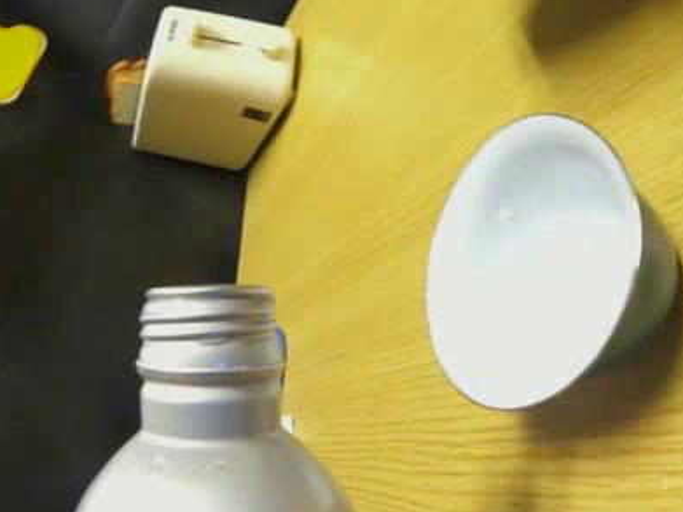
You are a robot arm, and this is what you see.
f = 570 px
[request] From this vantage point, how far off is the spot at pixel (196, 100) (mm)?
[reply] 568 mm
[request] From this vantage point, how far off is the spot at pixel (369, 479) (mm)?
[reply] 288 mm
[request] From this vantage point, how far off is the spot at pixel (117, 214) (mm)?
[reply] 565 mm
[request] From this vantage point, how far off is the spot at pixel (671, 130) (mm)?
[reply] 176 mm
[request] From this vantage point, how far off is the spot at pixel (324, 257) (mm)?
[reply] 430 mm
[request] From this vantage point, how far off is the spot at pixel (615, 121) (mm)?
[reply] 202 mm
